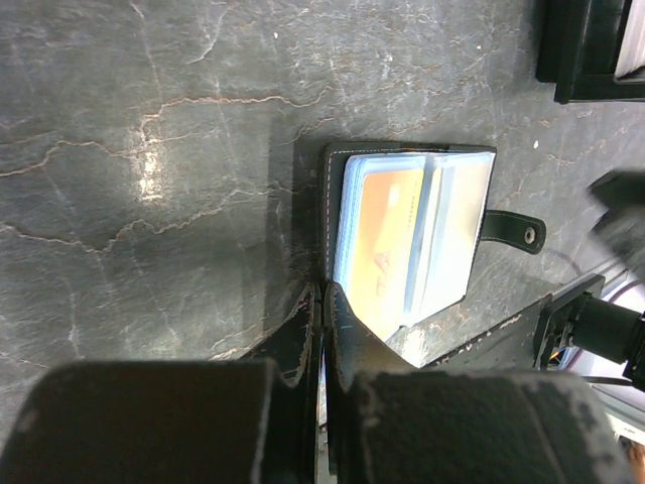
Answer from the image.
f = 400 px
Q: Which sits in front relative to the camera, the spot at (x=192, y=120) or the spot at (x=363, y=146)? Tell me briefly.
A: Going with the spot at (x=192, y=120).
Q: How far does the spot at (x=19, y=74) lie from the point of view of this shot? [inches] Tell me briefly.
A: Approximately 3.6 inches.
Q: Let me know the depth of the spot at (x=96, y=263). [inches] Answer in a sentence.
A: It's about 4.5 inches away.
